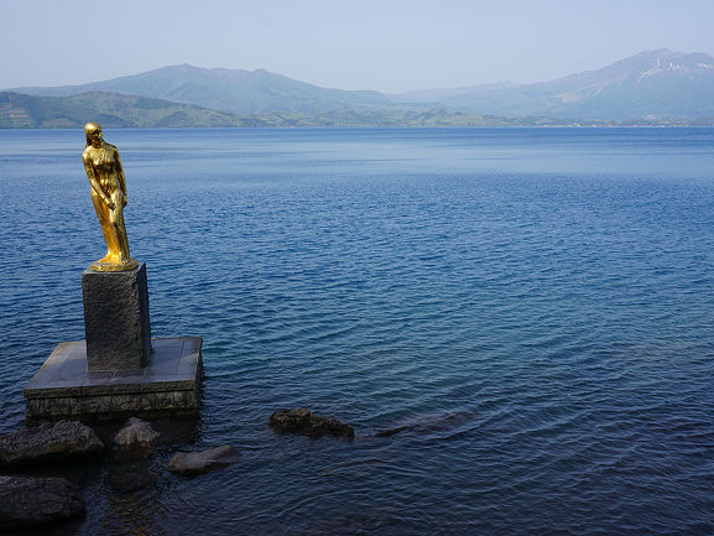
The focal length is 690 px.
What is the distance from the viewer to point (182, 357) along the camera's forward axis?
60.2 ft

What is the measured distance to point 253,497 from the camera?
13.9 meters

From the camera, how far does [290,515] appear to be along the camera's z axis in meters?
13.2

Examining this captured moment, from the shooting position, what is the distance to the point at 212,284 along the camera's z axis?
3114cm

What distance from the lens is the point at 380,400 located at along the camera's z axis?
727 inches

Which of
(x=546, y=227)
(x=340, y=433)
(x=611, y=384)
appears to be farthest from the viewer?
(x=546, y=227)

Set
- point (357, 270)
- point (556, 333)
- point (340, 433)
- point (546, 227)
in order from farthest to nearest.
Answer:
1. point (546, 227)
2. point (357, 270)
3. point (556, 333)
4. point (340, 433)

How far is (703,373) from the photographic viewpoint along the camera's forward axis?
20352 millimetres

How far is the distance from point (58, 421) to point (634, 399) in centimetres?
1450

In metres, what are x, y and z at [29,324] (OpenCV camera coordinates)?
(-11.53, 2.00, 24.62)

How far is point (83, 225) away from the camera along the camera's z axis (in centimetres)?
4888

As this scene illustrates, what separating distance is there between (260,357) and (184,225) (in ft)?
98.2

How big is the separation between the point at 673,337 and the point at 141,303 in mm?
17585

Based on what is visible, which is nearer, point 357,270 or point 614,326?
point 614,326

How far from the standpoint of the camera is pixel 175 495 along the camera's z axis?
1381cm

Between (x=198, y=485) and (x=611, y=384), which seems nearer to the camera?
(x=198, y=485)

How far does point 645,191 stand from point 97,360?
224 ft

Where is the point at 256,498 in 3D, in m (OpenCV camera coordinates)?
(-1.99, 4.58, 13.82)

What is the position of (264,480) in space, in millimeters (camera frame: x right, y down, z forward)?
(-1929, 4427, 14445)

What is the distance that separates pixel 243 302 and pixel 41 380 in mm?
11521

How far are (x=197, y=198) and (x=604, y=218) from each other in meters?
37.4

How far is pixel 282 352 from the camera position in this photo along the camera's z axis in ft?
72.2

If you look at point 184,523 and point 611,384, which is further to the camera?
point 611,384
